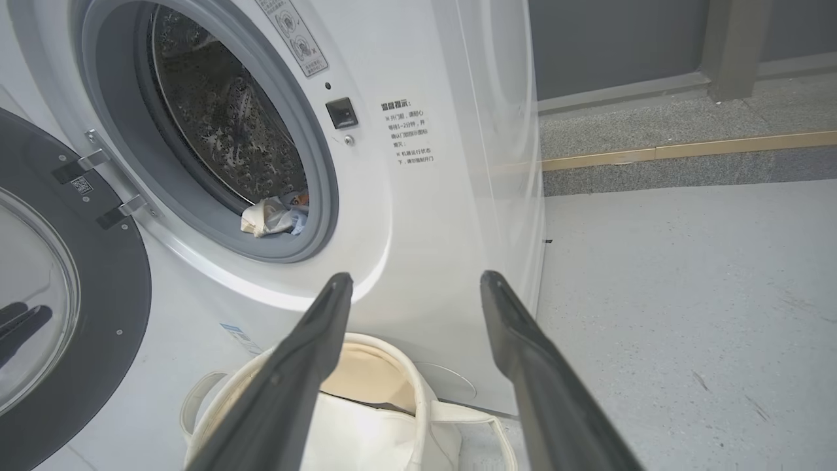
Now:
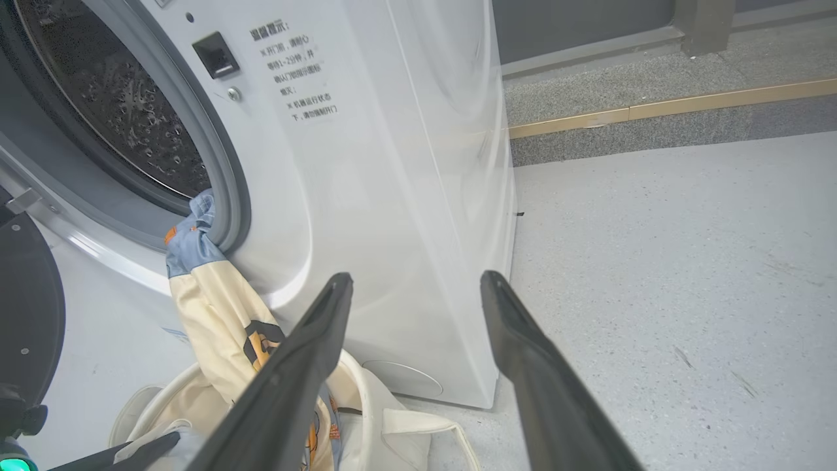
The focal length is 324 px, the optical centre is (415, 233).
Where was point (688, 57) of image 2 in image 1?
[714, 102]
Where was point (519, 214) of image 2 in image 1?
[547, 241]
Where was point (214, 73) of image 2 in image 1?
[338, 125]
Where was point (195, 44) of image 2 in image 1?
[327, 104]
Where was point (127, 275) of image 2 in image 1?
[207, 274]
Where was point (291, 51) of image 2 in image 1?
[409, 119]
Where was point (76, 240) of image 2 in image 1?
[168, 242]
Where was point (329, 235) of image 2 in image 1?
[404, 249]
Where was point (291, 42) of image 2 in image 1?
[410, 113]
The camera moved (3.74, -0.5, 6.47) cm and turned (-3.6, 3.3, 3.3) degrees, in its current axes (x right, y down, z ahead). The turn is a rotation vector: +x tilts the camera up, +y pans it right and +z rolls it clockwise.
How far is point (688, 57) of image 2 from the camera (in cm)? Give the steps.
Same point in image 1: (714, 102)
Lens distortion: too large to triangulate
Estimated depth ≈ 79.4 cm
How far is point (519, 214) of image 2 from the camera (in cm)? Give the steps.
Same point in image 1: (547, 241)
Lens distortion: small
With the camera's turn undone = (547, 241) rotated by (3.6, -3.3, -3.3) degrees = (526, 214)
Parallax in x = 526 - 519 = 7 px, too small to triangulate
Estimated depth ≈ 72.0 cm
